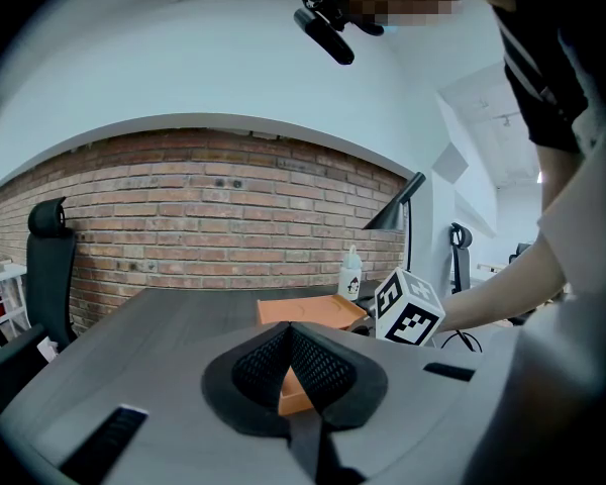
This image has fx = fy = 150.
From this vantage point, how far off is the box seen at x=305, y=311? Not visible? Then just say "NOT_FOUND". roughly 356 millimeters
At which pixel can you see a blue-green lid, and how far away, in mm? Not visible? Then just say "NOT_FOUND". NOT_FOUND
